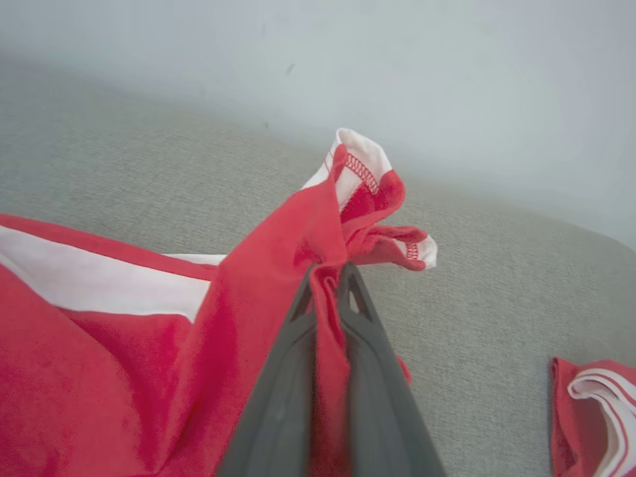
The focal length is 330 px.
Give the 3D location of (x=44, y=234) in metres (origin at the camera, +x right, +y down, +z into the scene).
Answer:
(-0.183, -0.003, 0.229)

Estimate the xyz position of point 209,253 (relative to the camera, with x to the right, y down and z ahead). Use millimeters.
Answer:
(-76, 11, 237)

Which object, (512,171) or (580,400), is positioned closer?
(580,400)

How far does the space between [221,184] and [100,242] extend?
0.320 feet

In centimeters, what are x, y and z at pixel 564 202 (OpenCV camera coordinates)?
(35.5, -5.3, 44.5)

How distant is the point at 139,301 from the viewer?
0.209 meters

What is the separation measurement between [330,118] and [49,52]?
400mm

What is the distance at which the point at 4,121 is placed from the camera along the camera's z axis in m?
0.306

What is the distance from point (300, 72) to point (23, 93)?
281 mm

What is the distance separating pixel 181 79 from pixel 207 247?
1.075 feet

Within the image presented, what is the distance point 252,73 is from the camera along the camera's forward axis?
16.96 inches

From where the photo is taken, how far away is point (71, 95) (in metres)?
0.342

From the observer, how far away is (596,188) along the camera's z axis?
16.39 inches

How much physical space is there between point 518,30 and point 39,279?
0.455 metres

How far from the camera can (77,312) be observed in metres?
0.204

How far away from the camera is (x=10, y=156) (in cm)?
27.9

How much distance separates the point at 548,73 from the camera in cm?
33.8

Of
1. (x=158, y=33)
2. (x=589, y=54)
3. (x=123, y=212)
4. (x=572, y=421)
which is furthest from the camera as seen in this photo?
(x=158, y=33)

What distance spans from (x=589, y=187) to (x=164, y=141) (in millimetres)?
519

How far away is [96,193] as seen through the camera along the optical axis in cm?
26.3

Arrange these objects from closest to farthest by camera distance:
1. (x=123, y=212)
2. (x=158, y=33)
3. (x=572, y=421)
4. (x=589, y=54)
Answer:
(x=572, y=421), (x=123, y=212), (x=589, y=54), (x=158, y=33)

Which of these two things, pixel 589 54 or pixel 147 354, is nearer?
pixel 147 354
